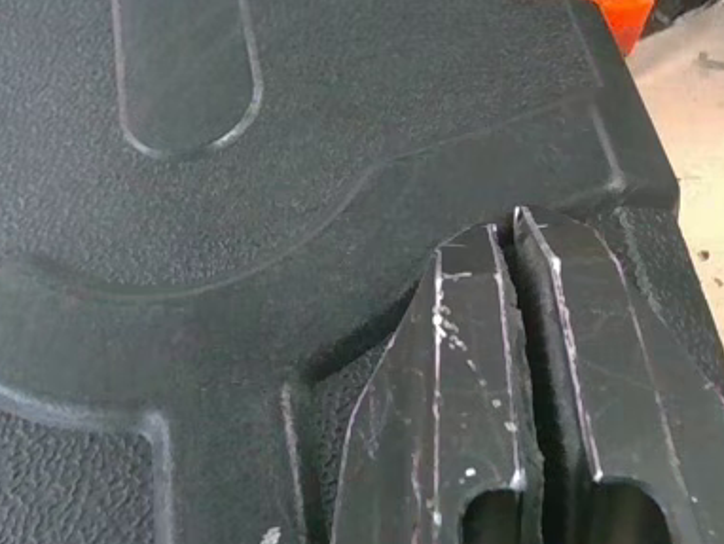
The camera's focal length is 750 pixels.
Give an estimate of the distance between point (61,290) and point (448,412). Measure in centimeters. ~6.5 cm
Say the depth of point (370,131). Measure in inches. I'd say 4.2 in.
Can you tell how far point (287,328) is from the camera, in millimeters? Close to 95 mm.
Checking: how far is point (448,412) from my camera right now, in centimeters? Somewhere near 6.1 cm.
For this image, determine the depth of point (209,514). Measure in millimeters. Depth: 87 mm.
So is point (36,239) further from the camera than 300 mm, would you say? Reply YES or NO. NO
